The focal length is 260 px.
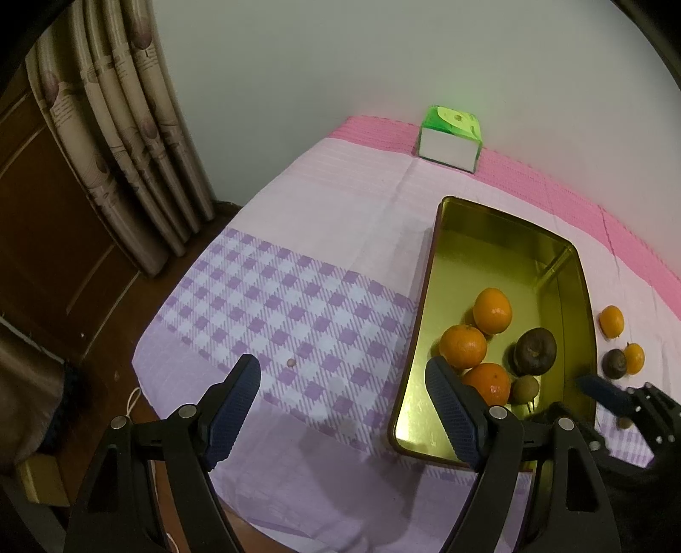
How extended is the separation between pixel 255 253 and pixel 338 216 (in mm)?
101

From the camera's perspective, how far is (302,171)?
1.126ft

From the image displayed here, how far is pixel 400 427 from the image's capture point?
0.171 metres

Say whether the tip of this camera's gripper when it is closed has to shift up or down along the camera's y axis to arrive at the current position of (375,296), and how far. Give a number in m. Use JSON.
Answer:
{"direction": "up", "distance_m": 0.028}

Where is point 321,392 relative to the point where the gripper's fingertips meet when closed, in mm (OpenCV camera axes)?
(-15, 45, 58)

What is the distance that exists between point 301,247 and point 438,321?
15.2 cm

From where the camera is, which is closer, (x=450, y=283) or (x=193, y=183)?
(x=450, y=283)

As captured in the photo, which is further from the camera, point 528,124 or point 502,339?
point 528,124

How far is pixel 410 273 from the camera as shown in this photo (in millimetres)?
244

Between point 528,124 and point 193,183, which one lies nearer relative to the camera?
point 528,124

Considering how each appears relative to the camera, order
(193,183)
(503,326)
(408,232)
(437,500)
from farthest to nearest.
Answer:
(193,183) → (408,232) → (503,326) → (437,500)

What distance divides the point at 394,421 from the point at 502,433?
84 mm

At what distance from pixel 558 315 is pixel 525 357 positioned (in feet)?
0.299

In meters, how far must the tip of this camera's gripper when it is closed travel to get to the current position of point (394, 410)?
0.050

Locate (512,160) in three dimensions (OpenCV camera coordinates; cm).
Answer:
(32.6, -24.5, 37.8)

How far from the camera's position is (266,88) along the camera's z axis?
481 millimetres

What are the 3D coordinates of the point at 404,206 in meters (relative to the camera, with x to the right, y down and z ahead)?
(0.076, -0.097, 0.296)

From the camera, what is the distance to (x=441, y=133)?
31.4cm

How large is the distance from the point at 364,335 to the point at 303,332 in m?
0.051

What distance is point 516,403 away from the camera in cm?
16.9

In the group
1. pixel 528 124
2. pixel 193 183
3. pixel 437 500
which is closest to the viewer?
pixel 437 500

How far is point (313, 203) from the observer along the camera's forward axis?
0.995 ft

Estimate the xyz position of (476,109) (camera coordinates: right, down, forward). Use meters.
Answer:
(0.244, -0.324, 0.346)

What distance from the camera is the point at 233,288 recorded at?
242 mm

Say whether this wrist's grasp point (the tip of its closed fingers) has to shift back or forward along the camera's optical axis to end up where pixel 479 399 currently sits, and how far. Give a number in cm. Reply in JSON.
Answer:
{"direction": "back", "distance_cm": 5.4}

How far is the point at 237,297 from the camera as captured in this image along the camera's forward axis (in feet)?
0.776

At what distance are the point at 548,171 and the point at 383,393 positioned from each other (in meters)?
0.508
